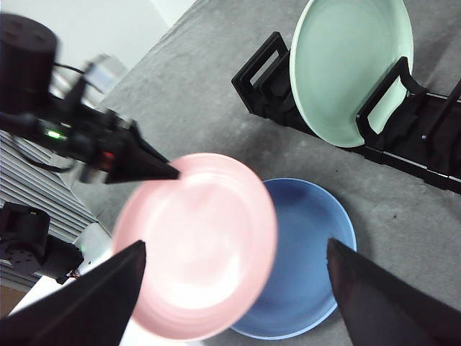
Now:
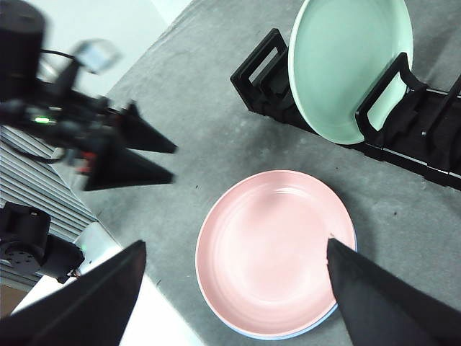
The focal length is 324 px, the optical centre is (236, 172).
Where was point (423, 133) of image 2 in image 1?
[423, 137]
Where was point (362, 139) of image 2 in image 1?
[362, 142]
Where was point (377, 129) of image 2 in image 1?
[377, 132]
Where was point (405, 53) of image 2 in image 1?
[405, 58]
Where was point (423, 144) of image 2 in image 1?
[423, 148]
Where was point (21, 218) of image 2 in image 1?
[20, 217]
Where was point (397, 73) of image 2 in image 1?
[398, 77]
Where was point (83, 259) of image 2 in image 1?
[83, 259]
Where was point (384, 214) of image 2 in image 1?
[383, 217]
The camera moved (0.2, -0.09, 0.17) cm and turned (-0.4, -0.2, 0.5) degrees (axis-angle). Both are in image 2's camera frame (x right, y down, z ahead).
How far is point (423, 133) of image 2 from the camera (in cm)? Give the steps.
Match in image 1: (423, 137)
Lens distortion: small
With the camera's turn undone = (423, 137) rotated by (0.4, 0.2, -0.5) degrees = (424, 133)
Disparity in x = 424 - 423 = 1 px, too small to triangulate
Estimated depth: about 33.3 cm
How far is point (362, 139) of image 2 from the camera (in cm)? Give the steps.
Match in image 1: (362, 142)
Lens distortion: small
With the camera's turn undone = (362, 142) rotated by (0.4, 0.2, -0.5) degrees = (363, 139)
Disparity in x = 363 - 362 = 1 px, too small to triangulate
Estimated depth: about 41.1 cm
